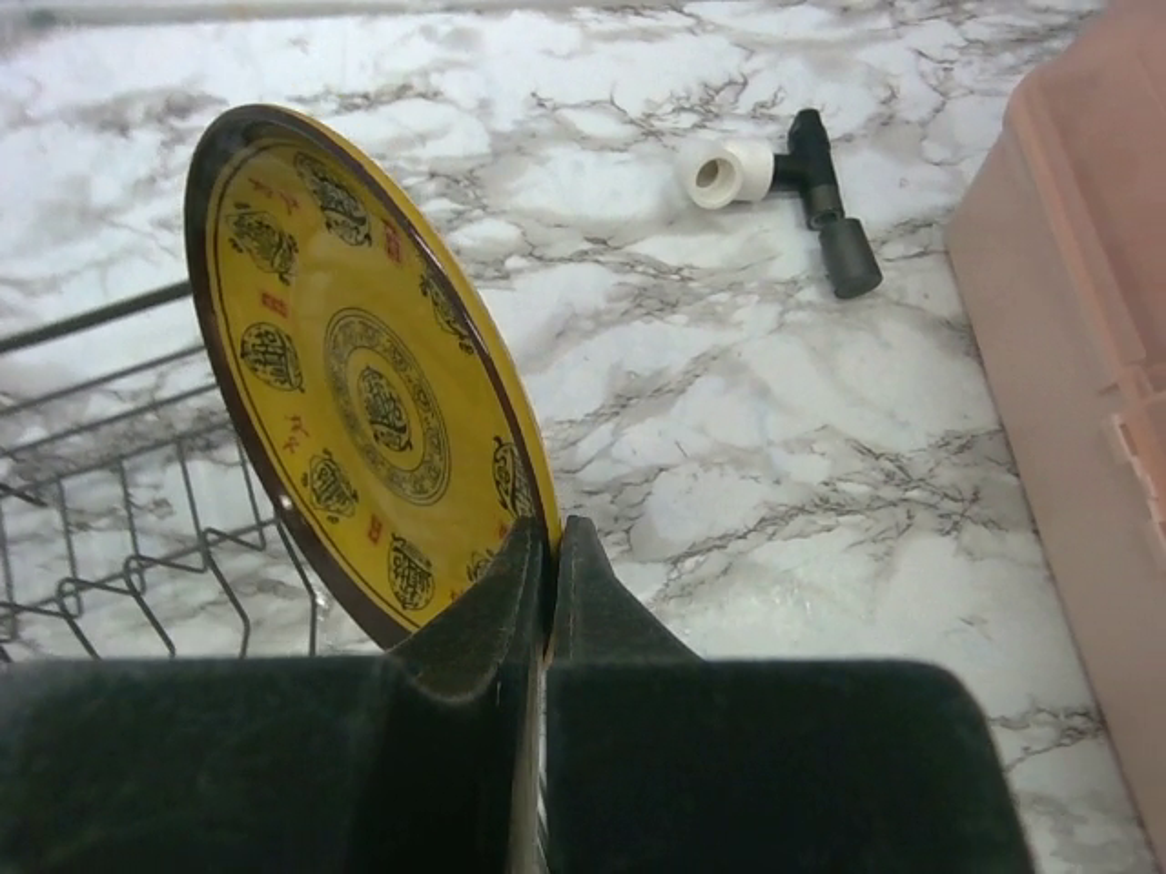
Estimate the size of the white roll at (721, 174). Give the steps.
True size ≈ 5.7 cm
Edge pixels: (678, 174), (771, 174)
Size in pixels = 771 - 678 = 93 px
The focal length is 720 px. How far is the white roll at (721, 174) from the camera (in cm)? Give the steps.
Depth = focal length * true size / size in pixels = 720 * 5.7 / 93 = 44.1 cm
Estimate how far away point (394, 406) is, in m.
0.184
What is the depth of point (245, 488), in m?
0.389
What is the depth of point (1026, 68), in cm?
50.2
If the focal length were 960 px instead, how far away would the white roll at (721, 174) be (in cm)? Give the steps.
Depth = focal length * true size / size in pixels = 960 * 5.7 / 93 = 58.8 cm
